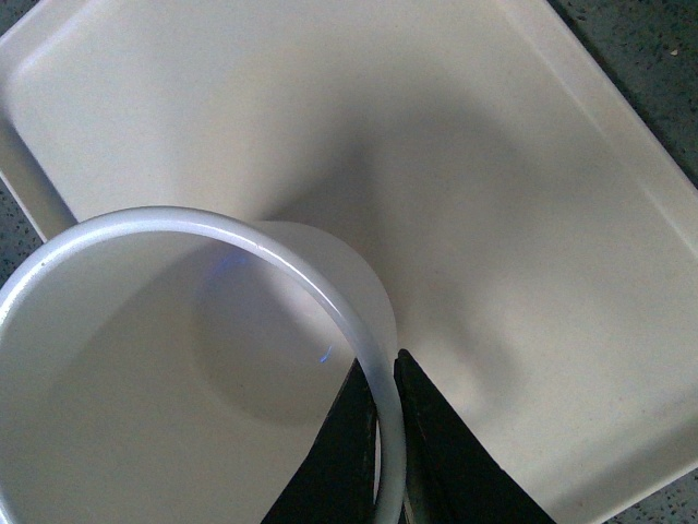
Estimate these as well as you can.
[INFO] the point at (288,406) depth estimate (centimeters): 17
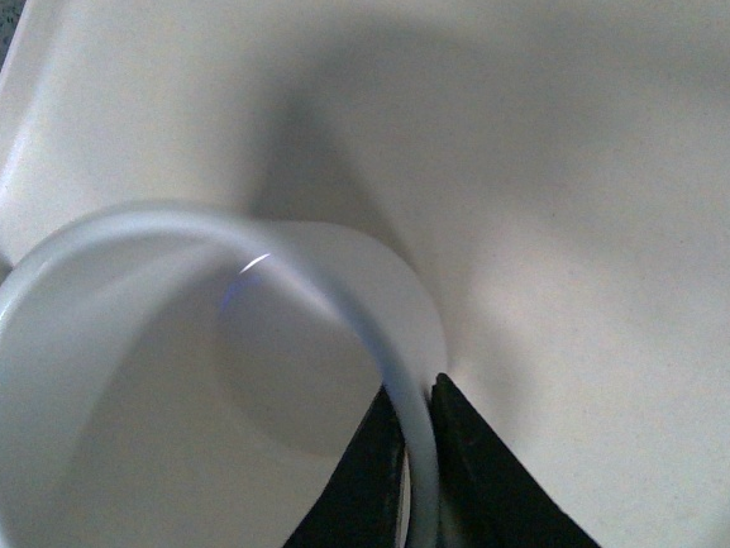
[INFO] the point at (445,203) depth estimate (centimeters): 15
